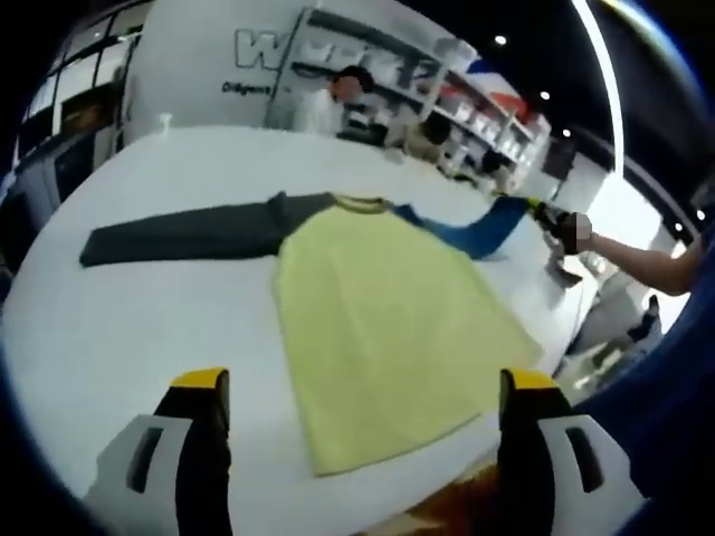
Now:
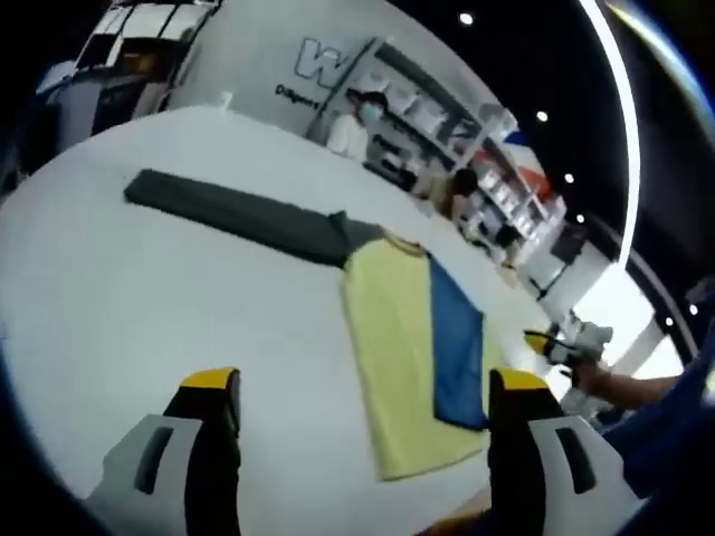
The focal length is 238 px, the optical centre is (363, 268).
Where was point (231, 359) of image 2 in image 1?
hidden
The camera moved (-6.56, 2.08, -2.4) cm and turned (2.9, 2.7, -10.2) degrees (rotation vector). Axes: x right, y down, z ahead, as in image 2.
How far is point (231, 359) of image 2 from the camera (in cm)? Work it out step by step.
In image 1: hidden, so can't triangulate
Depth by eye ≈ 14.2 cm
